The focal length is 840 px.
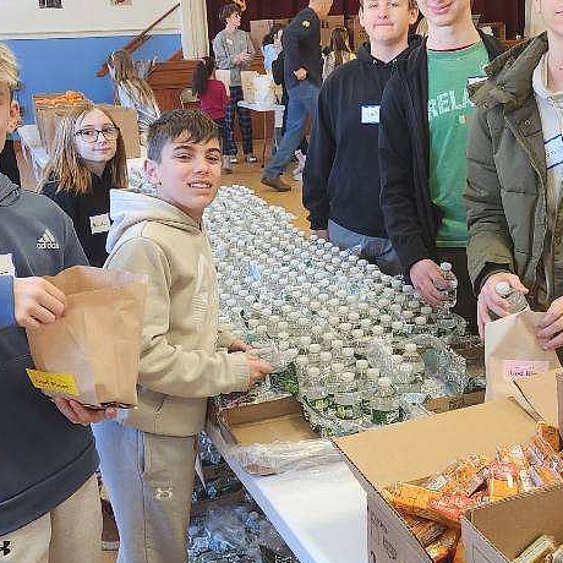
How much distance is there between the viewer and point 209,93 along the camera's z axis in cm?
879

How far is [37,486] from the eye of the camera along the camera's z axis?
61.4 inches

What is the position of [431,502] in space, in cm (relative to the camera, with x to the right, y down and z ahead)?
(20, 29, 110)

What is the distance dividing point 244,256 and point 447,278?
709 millimetres

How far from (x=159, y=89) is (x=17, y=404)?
10410 mm

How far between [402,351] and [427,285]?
0.41m

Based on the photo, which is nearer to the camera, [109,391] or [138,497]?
[109,391]

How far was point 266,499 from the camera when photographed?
1.53 metres

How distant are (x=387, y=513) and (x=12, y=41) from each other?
11.0 metres

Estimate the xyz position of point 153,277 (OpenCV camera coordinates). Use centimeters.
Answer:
(-26, -1, 175)

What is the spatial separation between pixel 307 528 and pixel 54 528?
567 mm

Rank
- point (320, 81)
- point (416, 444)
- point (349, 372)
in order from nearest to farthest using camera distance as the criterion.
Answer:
point (416, 444) → point (349, 372) → point (320, 81)

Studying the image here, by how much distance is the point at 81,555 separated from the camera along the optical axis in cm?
173

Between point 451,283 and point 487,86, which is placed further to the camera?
point 451,283

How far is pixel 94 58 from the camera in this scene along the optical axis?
444 inches

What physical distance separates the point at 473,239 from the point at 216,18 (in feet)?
34.8

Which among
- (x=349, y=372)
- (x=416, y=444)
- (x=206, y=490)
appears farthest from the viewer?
(x=206, y=490)

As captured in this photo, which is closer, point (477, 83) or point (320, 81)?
point (477, 83)

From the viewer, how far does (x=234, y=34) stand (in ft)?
32.2

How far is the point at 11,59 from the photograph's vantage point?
5.09ft

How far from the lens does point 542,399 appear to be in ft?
4.72

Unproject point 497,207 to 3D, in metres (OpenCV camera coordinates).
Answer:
(0.53, -0.18, 2.03)

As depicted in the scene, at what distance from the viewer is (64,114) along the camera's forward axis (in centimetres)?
324
